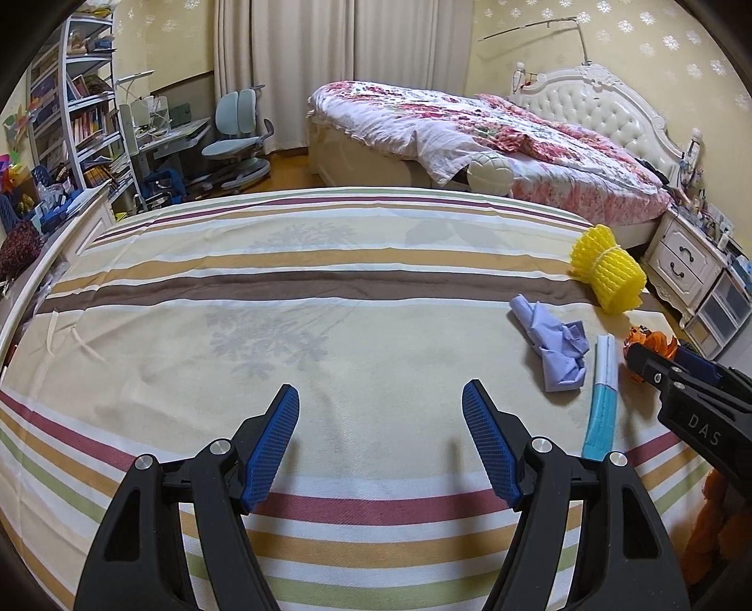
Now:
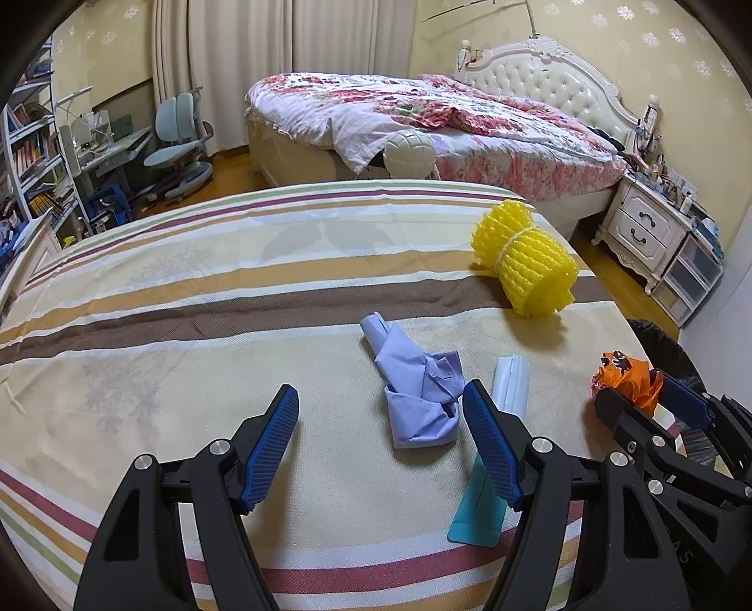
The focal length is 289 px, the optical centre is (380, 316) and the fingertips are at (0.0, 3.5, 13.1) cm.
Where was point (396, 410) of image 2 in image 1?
[549, 361]
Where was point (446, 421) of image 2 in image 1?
[578, 371]
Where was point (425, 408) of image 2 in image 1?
[566, 361]
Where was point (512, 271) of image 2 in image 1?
[603, 277]
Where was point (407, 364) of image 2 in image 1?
[551, 330]
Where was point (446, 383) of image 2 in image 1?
[577, 344]
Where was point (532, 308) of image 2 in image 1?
[614, 306]
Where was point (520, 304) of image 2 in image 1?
[608, 301]
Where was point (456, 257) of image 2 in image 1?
[557, 265]
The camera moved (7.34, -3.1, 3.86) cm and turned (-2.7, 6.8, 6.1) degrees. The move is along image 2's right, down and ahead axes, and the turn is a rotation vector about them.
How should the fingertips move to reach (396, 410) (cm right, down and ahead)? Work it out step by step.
Match in image 1: (549, 361)
Lens distortion: too large to triangulate
Estimated depth ≈ 11.3 cm
Right of the camera = (x - centre x) * depth / focal length = (396 - 380) * 11.3 / 289 = 0.6 cm
Down from the camera = (y - centre y) * depth / focal length = (410 - 316) * 11.3 / 289 = 3.7 cm
Offset = (right, down, depth) - fingertips = (0.6, 3.7, 11.3) - (0.0, 3.5, 13.1) = (0.6, 0.2, -1.8) cm
Would the fingertips close on that exact spot? yes
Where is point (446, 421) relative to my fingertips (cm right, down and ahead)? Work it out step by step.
Match in image 1: (578, 371)
Lens distortion: too large to triangulate
Estimated depth ≈ 11.2 cm
Right of the camera ≈ 2.7 cm
Down from the camera ≈ 4.4 cm
Offset = (right, down, depth) - fingertips = (2.7, 4.4, 11.2) - (0.0, 3.5, 13.1) = (2.7, 0.9, -1.9) cm
Would the fingertips close on that exact spot? maybe
